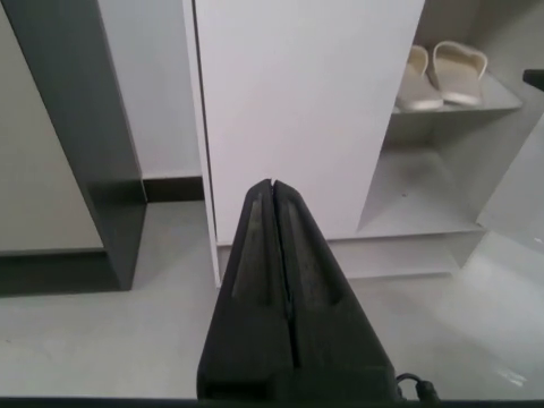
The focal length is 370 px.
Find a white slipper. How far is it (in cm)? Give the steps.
Pixel: (456, 69)
Edge pixels: (428, 68), (481, 76)
Size in pixels = √((481 − 428)² + (76 − 68)²) = 54 px
Actual size ≈ 9.1 cm
Depth = focal length × actual size ÷ size in pixels = 370 × 9.1 ÷ 54 = 62.4 cm
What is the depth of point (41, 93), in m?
0.470
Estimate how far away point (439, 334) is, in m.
0.738
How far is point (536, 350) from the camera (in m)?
0.713
